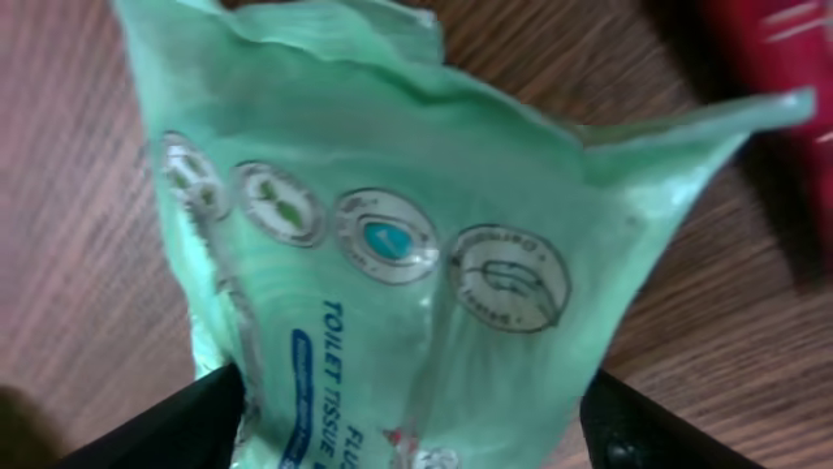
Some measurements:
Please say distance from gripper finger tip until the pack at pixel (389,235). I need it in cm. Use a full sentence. From the end effector fingertips to the pack at pixel (389,235) it is 4.4 centimetres.
